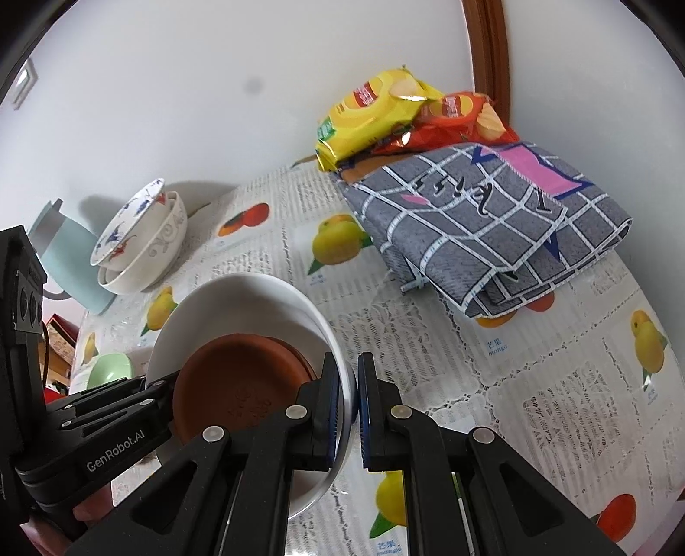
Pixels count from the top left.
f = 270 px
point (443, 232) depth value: 18 cm.
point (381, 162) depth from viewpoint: 34 cm.
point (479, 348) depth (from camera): 18 cm.
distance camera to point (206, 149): 38 cm.
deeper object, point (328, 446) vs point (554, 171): Point (554, 171).
